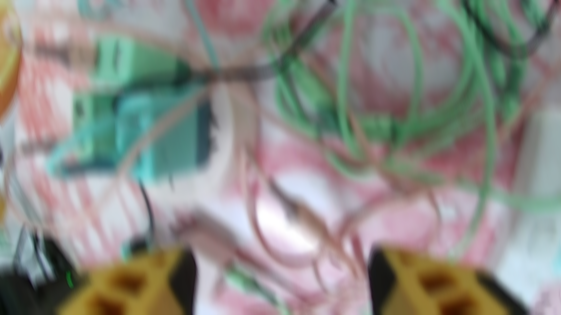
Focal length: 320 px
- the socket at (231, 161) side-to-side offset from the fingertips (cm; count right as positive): -3.0
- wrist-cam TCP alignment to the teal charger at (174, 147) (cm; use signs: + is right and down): [-5.4, -0.4]
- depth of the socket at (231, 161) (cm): 17.1
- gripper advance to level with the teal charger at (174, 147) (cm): 6.2
